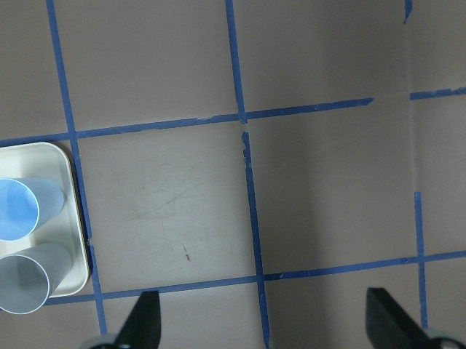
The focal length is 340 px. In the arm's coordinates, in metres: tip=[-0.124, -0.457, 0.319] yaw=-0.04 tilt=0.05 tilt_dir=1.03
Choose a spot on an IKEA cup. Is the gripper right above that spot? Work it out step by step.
IKEA cup: at (18, 198)
Spot straight below the gripper: (240, 200)
Error right in the picture ≈ -0.301 m
Error up in the picture ≈ 0.013 m
Picture right, in the arm's axes = (cos(yaw), sin(yaw)) = (cos(-0.04), sin(-0.04)) = (0.999, -0.040)
Picture up, in the arm's axes = (-sin(yaw), cos(yaw)) = (0.040, 0.999)
Move = error right · picture right + error up · picture up = -0.301 · (0.999, -0.040) + 0.013 · (0.040, 0.999) = (-0.300, 0.025) m
New position = tip + move = (-0.124, -0.457) + (-0.300, 0.025) = (-0.424, -0.432) m
Length of the move = √((-0.300)² + 0.025²) = 0.301 m
Lined up (within 0.02 m)? 0.301 ≥ 0.02, so no
